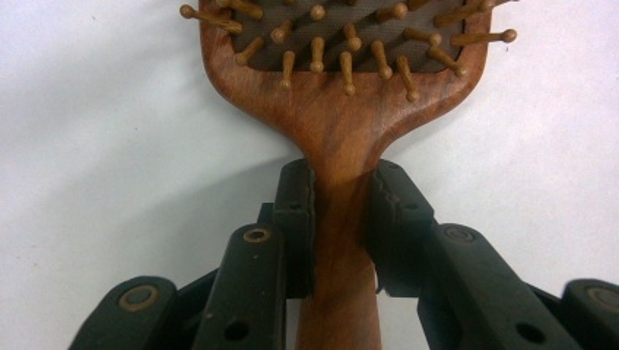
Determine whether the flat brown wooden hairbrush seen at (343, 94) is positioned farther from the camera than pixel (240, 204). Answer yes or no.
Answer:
No
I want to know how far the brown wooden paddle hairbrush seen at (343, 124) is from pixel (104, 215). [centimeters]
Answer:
About 9 centimeters
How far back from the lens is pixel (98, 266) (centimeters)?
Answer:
About 11 centimeters
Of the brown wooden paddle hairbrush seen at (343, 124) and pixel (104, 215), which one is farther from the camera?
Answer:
Pixel (104, 215)
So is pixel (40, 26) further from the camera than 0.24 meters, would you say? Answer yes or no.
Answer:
No
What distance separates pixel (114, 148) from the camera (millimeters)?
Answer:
About 105 millimeters
